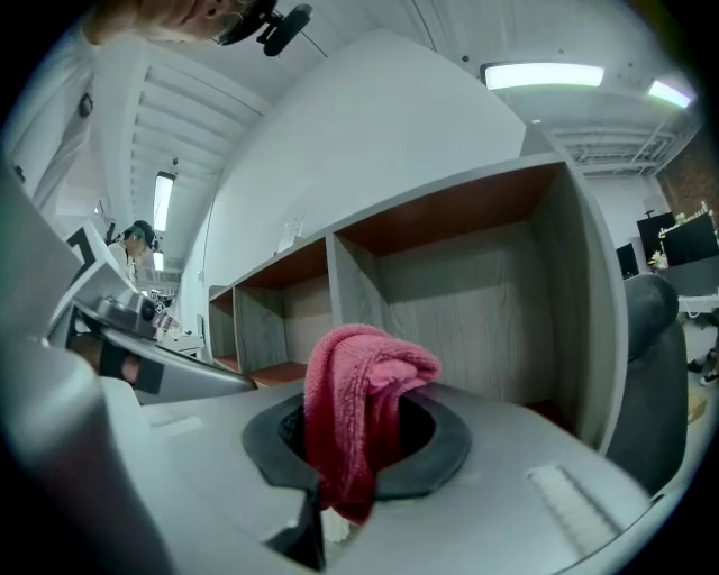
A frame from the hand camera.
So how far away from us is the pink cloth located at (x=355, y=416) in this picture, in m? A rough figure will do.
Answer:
Somewhere near 0.06 meters.
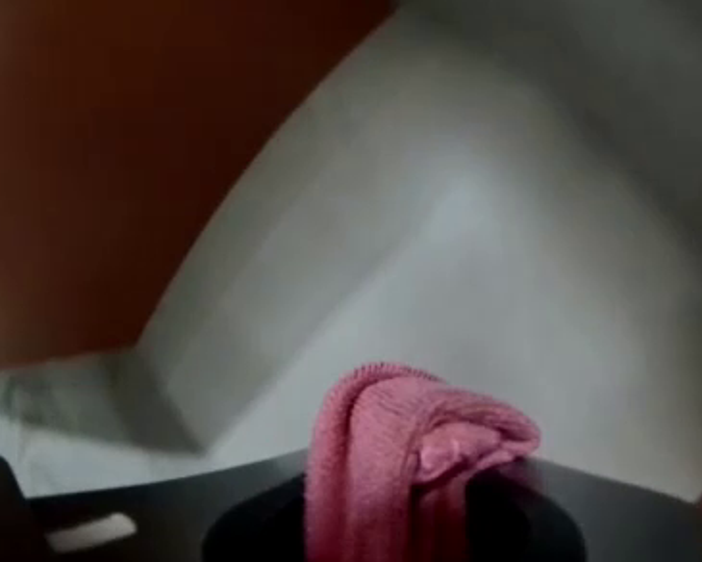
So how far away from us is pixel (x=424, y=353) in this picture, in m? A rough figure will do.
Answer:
Somewhere near 0.11 meters.
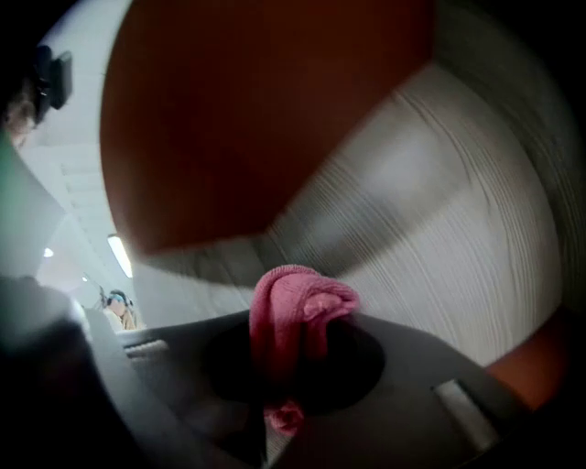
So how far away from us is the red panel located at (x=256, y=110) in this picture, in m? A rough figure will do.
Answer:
Somewhere near 0.05 meters.
